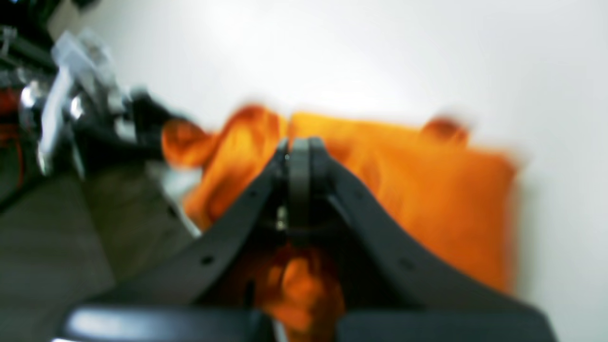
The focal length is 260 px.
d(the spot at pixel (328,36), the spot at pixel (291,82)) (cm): 6.1
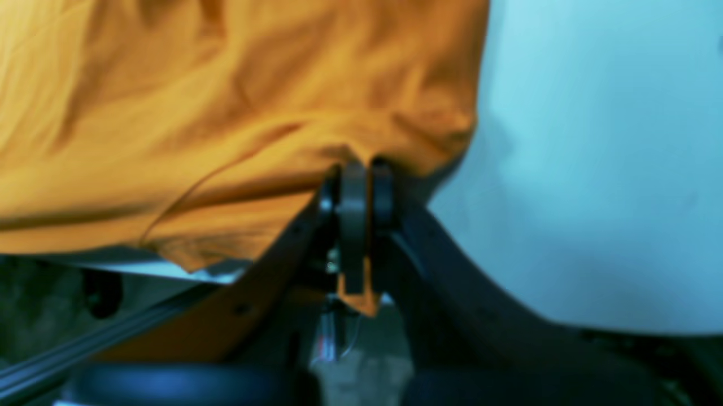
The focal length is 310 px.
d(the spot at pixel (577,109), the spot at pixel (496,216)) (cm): 5.6
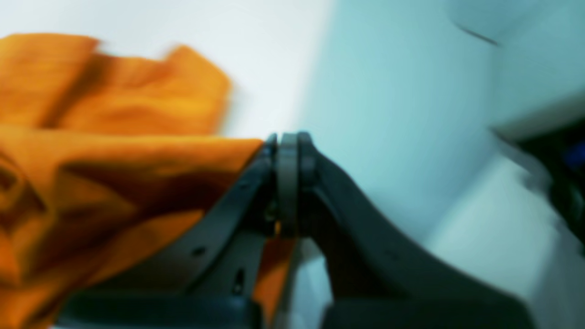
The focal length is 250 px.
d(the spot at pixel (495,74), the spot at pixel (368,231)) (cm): 30.9
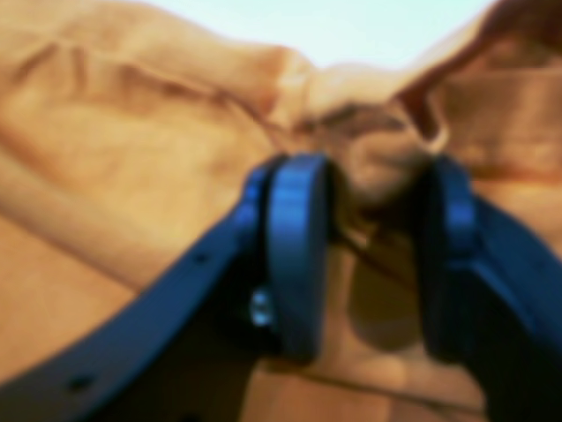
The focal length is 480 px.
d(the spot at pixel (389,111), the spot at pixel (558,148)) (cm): 4.0
